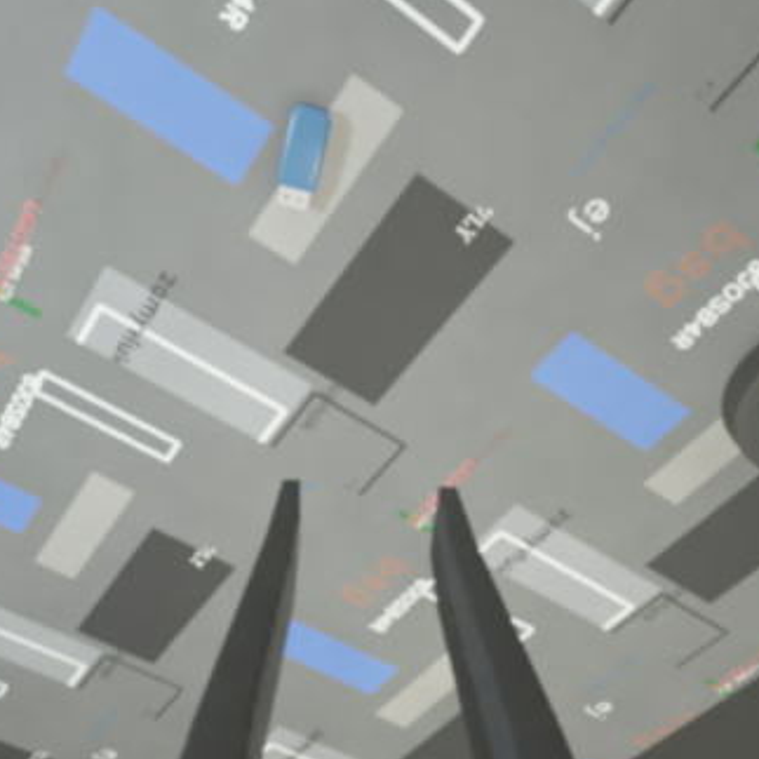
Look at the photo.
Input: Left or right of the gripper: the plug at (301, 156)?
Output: left
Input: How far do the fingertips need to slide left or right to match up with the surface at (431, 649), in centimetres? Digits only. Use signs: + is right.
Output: 5.2
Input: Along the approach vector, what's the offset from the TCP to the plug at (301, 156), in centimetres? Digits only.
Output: 18.9
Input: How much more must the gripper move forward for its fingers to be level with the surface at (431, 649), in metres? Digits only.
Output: 0.205
